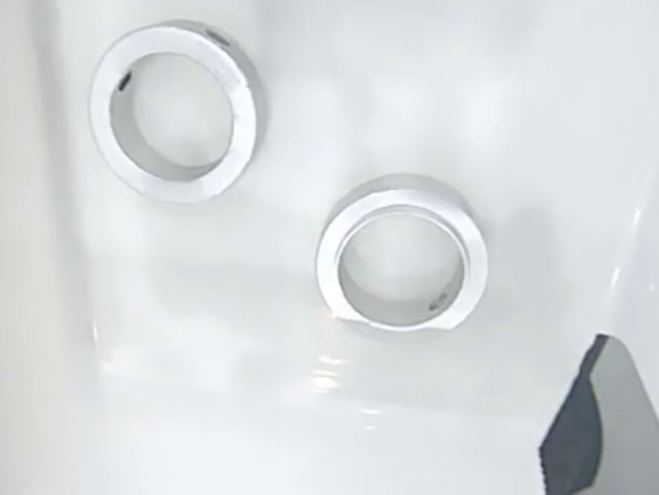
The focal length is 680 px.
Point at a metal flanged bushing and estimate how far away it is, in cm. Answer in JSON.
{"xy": [167, 178], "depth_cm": 19.8}
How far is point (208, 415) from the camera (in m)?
0.253
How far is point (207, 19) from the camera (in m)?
0.189
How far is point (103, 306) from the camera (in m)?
0.241
